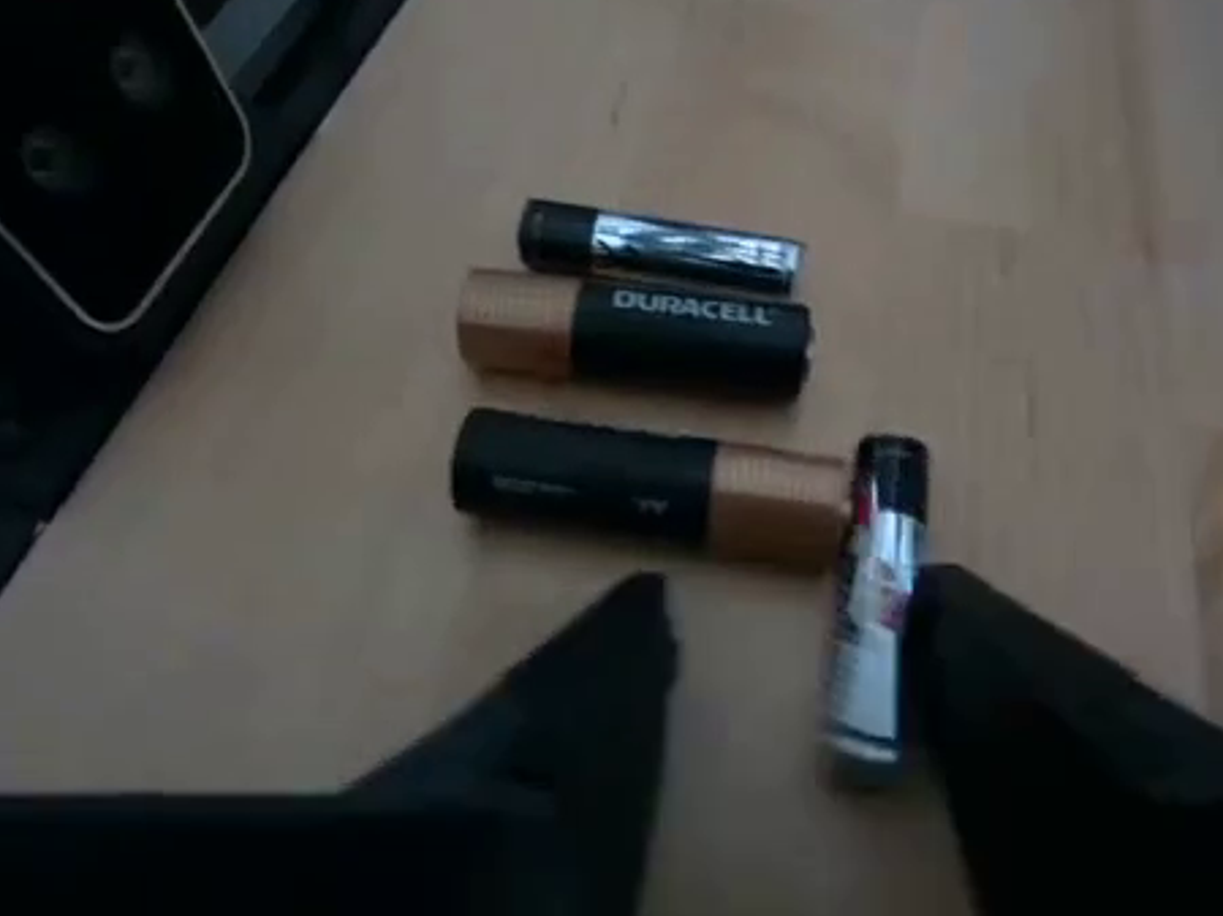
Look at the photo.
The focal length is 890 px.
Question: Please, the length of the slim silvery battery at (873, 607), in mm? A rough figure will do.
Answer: 37 millimeters

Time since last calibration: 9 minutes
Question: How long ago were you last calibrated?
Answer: 9 minutes ago.

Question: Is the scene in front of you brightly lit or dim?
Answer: The scene is rather dim.

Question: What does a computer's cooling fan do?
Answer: It moves air through the computer to carry heat away from its parts.

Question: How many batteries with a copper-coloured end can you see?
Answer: I can see two batteries with a copper-coloured end.

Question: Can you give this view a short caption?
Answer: A dark gripper reaches toward loose batteries on a wooden surface.

